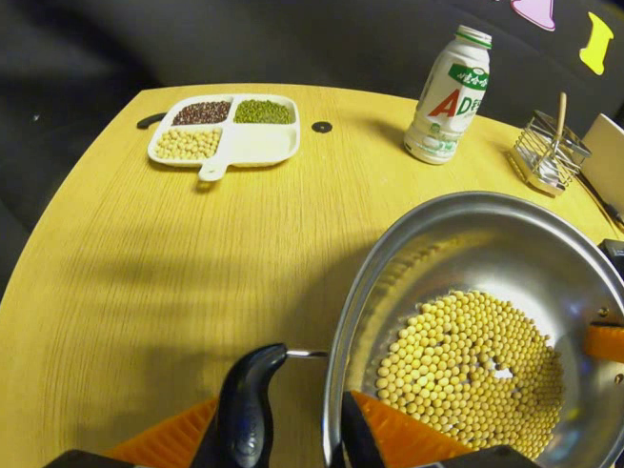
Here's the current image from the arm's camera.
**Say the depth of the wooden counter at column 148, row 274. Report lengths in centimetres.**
20.1

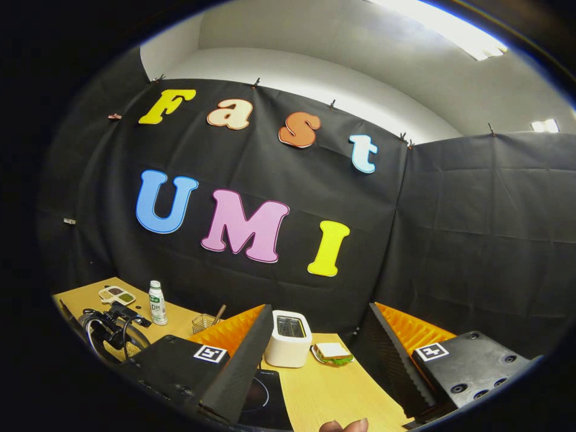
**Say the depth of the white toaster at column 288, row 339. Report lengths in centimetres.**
43.1

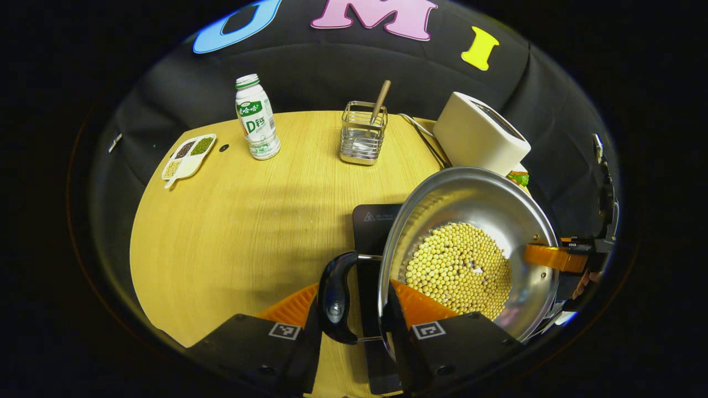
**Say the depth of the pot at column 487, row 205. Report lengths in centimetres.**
20.1

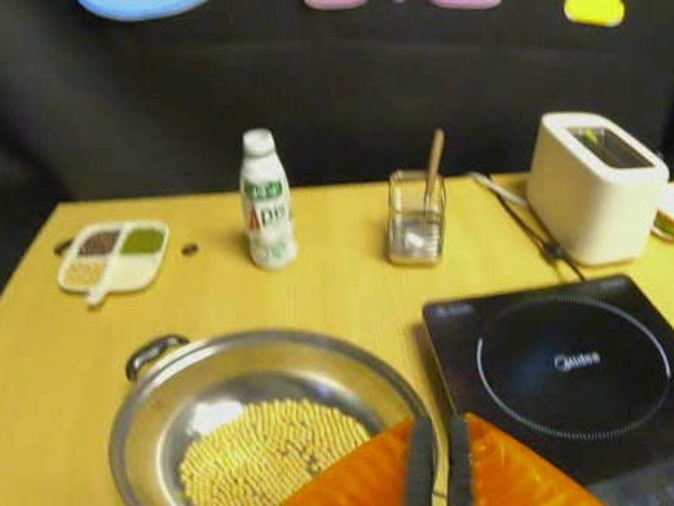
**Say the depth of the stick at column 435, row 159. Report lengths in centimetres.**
67.5

